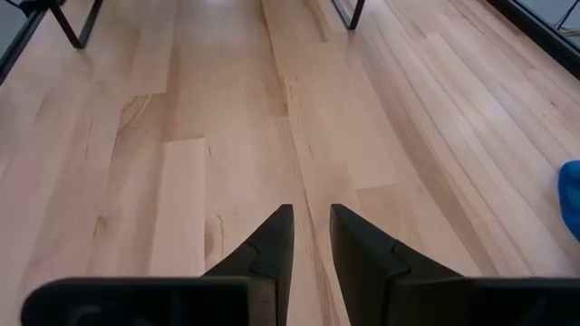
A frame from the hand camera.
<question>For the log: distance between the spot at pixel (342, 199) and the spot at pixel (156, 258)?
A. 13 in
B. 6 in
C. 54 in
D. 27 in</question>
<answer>B. 6 in</answer>
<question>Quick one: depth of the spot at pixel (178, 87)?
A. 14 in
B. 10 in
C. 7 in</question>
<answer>A. 14 in</answer>
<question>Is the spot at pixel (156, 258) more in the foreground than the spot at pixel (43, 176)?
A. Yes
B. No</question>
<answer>A. Yes</answer>
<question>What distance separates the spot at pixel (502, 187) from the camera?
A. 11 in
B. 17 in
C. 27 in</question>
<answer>A. 11 in</answer>
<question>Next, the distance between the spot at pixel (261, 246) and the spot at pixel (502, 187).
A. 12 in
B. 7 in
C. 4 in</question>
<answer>A. 12 in</answer>
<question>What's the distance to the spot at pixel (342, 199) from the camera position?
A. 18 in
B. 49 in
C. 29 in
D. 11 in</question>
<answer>D. 11 in</answer>
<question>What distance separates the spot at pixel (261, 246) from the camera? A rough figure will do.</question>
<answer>3 in</answer>
